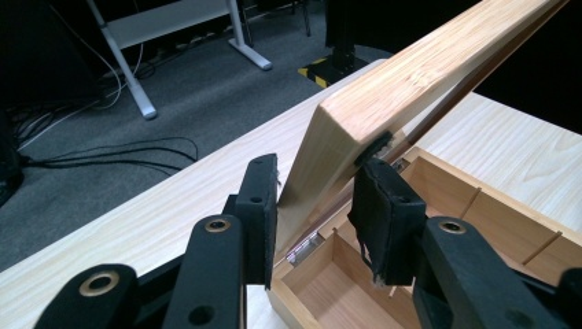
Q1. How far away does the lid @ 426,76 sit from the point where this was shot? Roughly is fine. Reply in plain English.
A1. The distance between the lens and the lid @ 426,76 is 7 centimetres.

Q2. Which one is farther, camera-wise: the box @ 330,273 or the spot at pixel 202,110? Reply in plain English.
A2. Measured from the camera, the farther of the box @ 330,273 and the spot at pixel 202,110 is the spot at pixel 202,110.

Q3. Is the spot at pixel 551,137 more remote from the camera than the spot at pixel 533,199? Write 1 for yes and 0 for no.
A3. 1

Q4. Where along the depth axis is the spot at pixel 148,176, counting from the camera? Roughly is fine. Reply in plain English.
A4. In this image, the depth of the spot at pixel 148,176 is roughly 137 centimetres.

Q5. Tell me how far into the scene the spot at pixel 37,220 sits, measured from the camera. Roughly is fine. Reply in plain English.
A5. The camera is separated from the spot at pixel 37,220 by 125 centimetres.

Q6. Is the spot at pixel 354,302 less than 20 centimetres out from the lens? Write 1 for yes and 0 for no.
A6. 0

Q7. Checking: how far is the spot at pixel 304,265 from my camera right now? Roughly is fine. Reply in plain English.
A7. The depth of the spot at pixel 304,265 is 27 centimetres.

